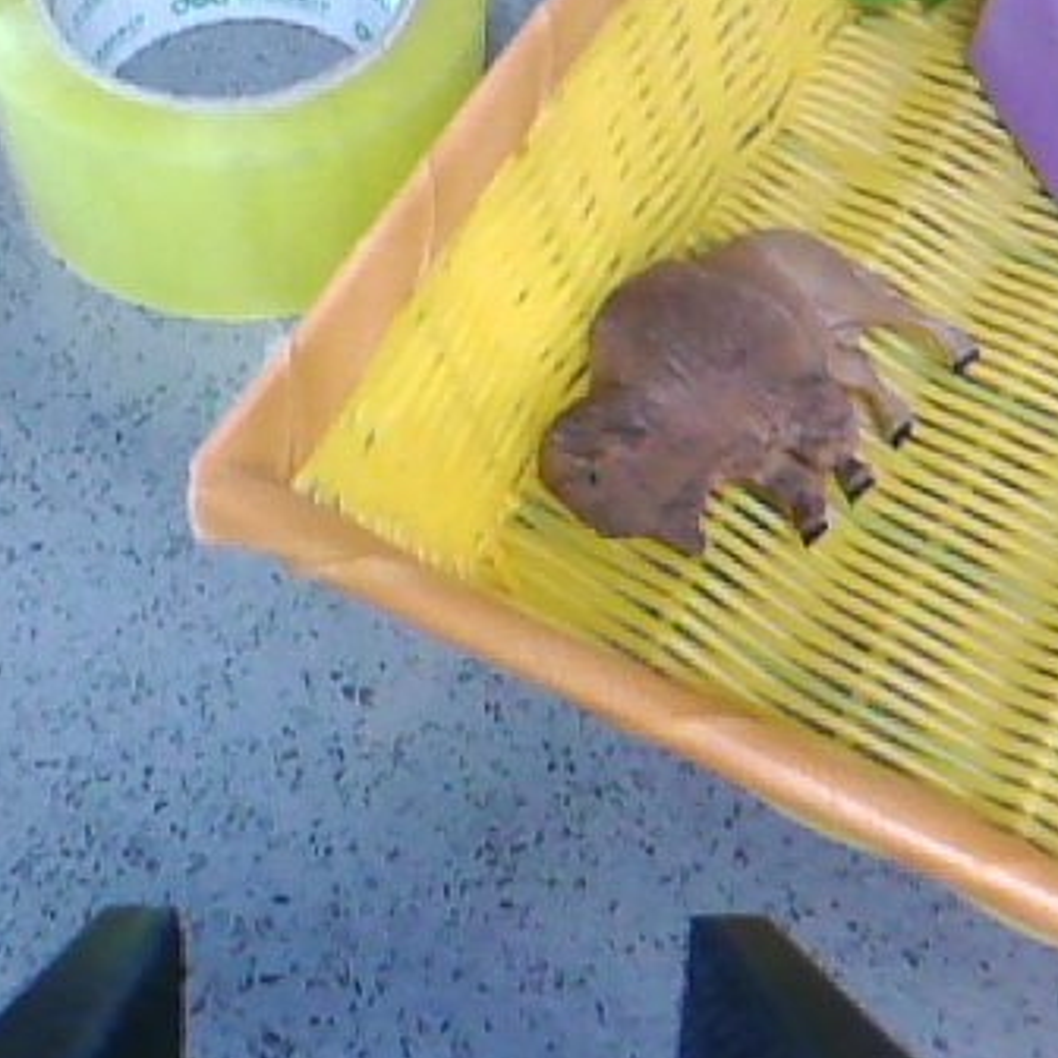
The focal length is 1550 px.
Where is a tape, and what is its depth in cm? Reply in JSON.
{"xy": [187, 206], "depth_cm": 31.1}
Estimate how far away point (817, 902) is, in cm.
28.0
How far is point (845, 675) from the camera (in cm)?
29.0
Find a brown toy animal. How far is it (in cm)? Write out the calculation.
Position in the image: (735, 373)
Edges: (599, 311), (868, 487)
Size in pixels = sqrt((868 - 599)**2 + (487 - 311)**2) = 321 px
True size ~ 6.0 cm
Depth = focal length * true size / size in pixels = 1550 * 6.0 / 321 = 29.0 cm
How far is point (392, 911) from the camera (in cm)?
27.8
